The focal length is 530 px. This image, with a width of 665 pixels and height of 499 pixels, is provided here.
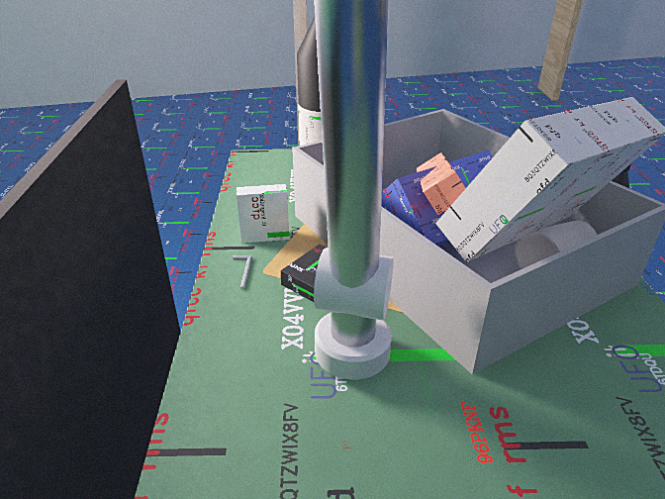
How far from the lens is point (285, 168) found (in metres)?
1.014

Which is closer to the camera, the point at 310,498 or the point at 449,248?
the point at 310,498

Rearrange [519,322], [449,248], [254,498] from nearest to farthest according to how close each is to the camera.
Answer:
1. [254,498]
2. [519,322]
3. [449,248]

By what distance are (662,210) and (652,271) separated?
156.2 centimetres

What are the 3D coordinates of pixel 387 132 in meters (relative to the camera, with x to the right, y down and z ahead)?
(0.090, -0.193, 0.883)

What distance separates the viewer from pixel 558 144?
509 millimetres

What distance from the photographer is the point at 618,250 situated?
2.105 ft

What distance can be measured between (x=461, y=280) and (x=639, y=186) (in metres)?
2.393

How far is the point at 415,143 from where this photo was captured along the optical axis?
0.929 metres

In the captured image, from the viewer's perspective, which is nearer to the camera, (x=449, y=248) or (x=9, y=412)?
(x=9, y=412)

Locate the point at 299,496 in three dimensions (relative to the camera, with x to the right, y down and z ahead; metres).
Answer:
(-0.030, 0.220, 0.474)

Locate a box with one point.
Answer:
(547,173)

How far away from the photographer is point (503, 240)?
24.47 inches

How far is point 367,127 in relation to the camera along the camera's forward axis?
40.5 centimetres

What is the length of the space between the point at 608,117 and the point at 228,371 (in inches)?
19.68

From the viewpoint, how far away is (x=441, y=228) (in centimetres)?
62.5

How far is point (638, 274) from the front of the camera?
27.98 inches

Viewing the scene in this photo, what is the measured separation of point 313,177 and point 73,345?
42.4 cm
